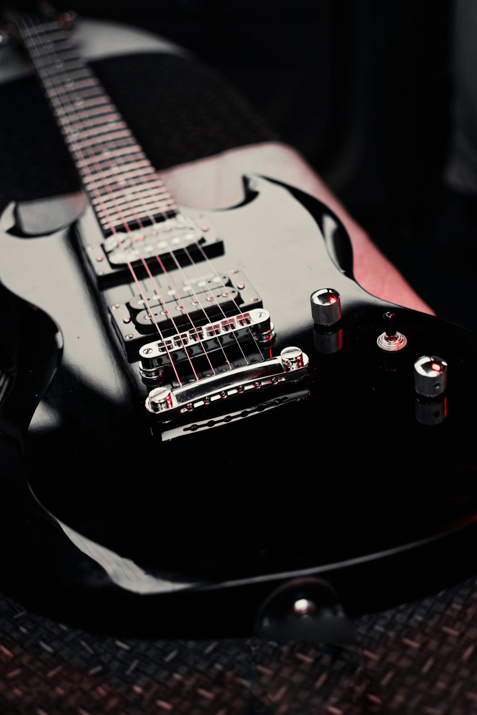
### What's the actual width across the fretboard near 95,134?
Probably around 5.1cm.

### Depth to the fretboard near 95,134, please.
About 89.2cm from the camera.

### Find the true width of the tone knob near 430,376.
I'd say 1.8cm.

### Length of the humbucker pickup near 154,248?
It measures roughly 9.0cm.

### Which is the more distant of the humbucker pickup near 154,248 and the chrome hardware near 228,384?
The humbucker pickup is further.

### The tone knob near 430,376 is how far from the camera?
Depth: 60.3cm.

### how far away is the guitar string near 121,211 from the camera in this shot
That's 78.9cm.

